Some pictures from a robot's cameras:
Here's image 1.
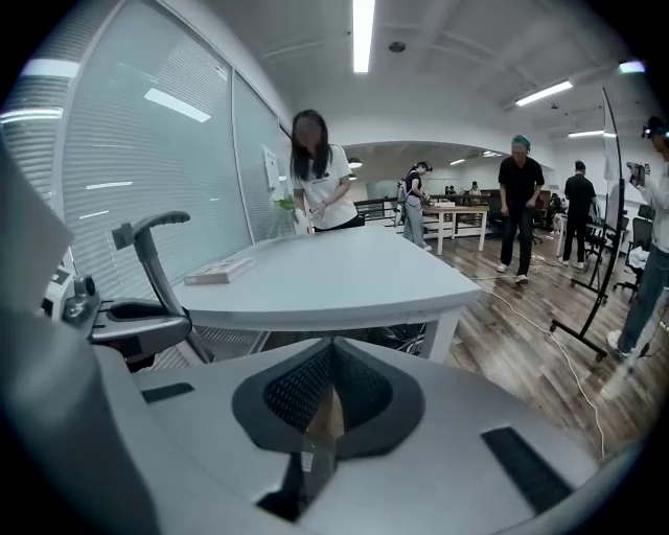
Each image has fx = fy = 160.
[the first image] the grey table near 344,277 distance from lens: 36.2 centimeters
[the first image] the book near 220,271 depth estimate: 44.7 centimeters
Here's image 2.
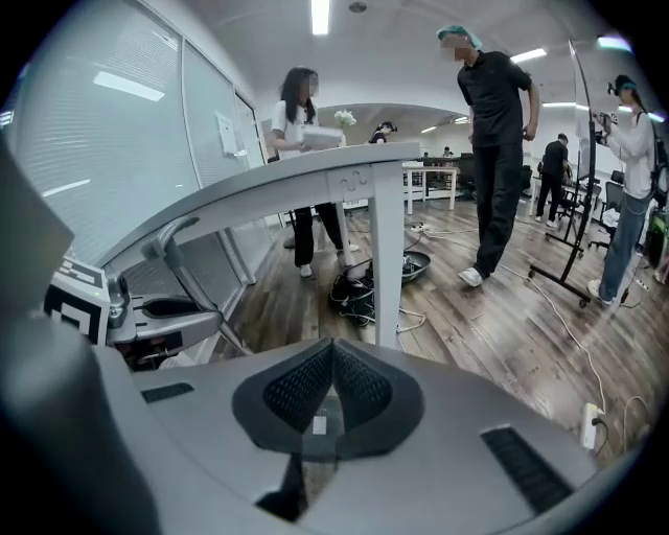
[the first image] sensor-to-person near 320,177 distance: 96.0 centimeters
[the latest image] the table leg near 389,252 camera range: 27.7 centimeters
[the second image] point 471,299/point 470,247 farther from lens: Point 470,247
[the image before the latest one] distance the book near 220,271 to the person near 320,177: 83.7 centimeters
